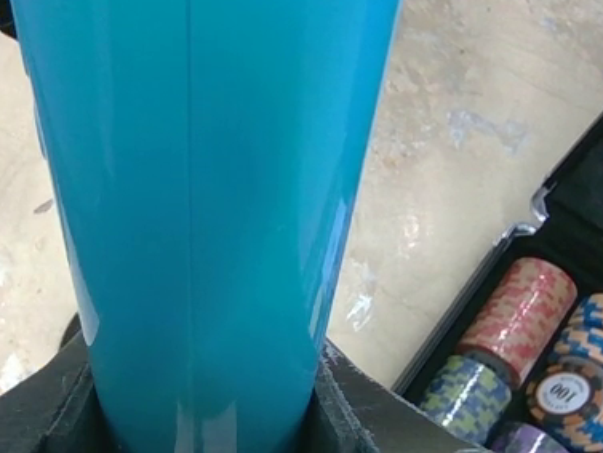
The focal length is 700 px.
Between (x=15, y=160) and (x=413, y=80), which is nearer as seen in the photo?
(x=15, y=160)

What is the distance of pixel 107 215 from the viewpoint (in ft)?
0.233

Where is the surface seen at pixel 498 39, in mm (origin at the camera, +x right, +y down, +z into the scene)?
(145, -140, 547)

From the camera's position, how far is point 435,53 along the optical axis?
0.532 m

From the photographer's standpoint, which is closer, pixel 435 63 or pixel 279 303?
pixel 279 303

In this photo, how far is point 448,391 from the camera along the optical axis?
37.6 cm

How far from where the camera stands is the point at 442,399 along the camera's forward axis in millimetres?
373

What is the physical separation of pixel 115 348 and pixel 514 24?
0.531m

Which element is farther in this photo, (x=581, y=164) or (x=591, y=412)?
(x=581, y=164)

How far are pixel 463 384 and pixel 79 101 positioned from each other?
0.343 meters

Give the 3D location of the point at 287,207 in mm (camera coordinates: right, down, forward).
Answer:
(-2, -2, 72)

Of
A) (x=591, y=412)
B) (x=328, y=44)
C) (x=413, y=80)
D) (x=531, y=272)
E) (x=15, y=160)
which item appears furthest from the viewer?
(x=413, y=80)

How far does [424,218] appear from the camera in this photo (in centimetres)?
47.0

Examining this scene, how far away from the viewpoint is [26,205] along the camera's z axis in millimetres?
430

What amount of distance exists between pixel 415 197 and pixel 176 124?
1.381 feet

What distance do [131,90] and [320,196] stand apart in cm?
2.4

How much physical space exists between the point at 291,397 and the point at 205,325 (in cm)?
2.5

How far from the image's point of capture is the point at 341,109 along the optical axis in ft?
0.226

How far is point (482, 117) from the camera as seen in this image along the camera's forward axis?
513 mm

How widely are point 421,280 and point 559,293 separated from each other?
8.0cm

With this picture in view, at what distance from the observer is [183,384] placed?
0.288 feet

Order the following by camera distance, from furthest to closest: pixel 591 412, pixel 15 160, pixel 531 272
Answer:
pixel 15 160, pixel 531 272, pixel 591 412

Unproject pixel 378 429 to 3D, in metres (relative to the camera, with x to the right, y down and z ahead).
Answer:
(0.011, 0.030, 0.102)
